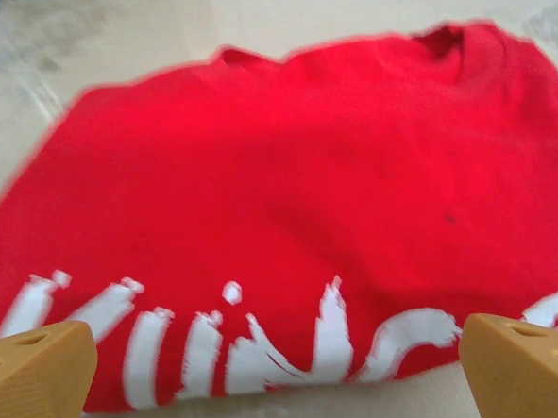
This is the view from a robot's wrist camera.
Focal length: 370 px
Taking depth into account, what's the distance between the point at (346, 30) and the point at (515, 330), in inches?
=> Approximately 10.1 inches.
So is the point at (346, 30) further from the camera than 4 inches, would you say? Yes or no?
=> Yes.
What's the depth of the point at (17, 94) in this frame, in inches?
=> About 10.2 inches from the camera.
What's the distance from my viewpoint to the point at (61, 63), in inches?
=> Roughly 11.1 inches.
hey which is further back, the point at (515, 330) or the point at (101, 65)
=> It would be the point at (101, 65).
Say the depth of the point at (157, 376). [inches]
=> 4.6 inches, roughly.
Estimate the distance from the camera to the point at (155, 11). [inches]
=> Around 12.6 inches.
